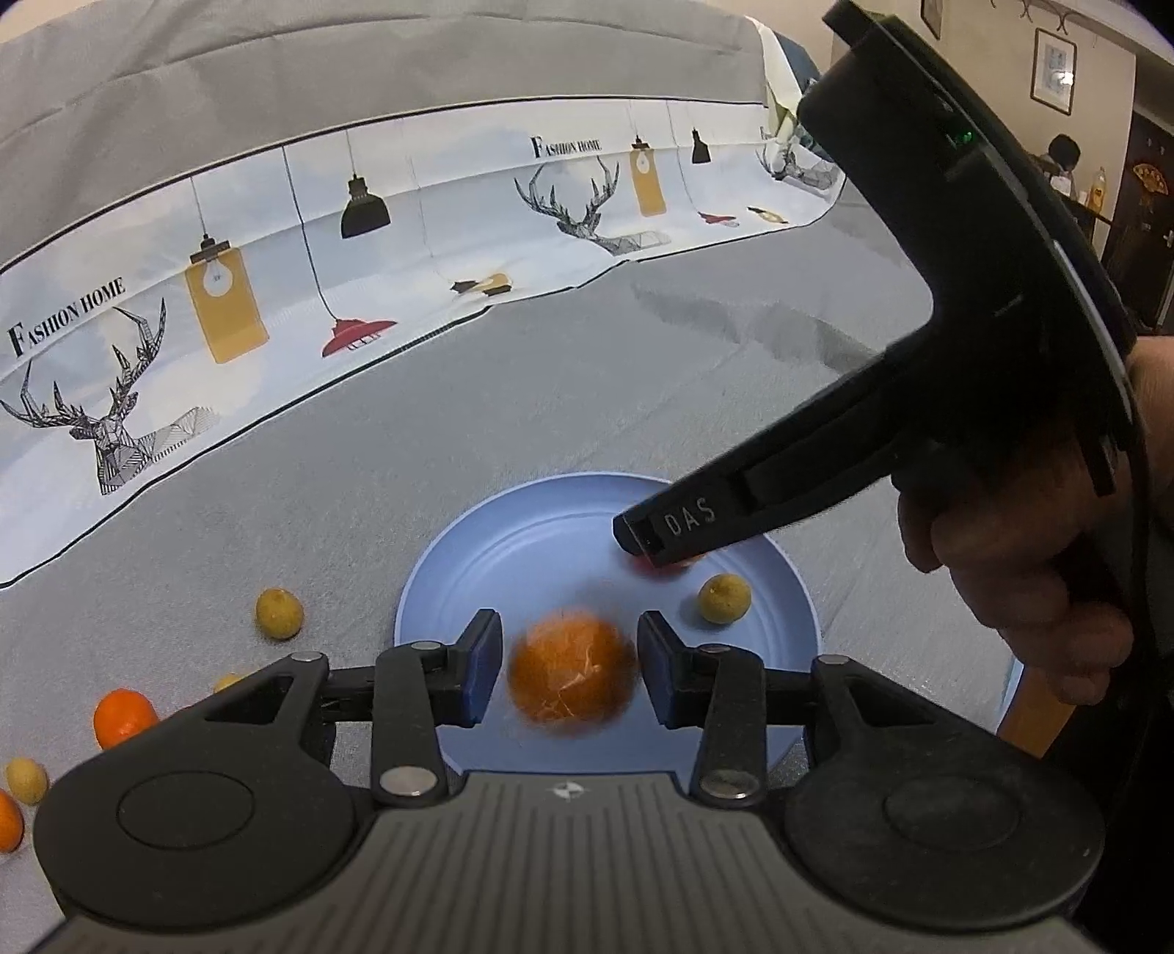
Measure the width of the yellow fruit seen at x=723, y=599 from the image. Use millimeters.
30 millimetres
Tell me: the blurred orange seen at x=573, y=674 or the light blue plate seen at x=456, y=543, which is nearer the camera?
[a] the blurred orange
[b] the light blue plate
[a] the blurred orange
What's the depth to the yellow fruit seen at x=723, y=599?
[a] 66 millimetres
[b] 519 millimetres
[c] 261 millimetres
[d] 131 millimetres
[c] 261 millimetres
